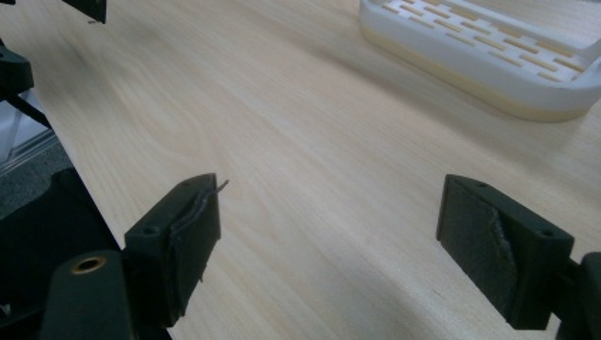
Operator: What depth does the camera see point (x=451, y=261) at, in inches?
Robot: ~5.4 in
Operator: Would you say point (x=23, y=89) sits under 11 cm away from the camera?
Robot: No
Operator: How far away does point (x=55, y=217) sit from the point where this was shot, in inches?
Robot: ~11.4 in
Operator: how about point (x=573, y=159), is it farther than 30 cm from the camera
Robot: No
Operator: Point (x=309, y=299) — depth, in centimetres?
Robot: ~13.5 cm
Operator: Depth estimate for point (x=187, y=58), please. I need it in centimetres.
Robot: ~24.5 cm
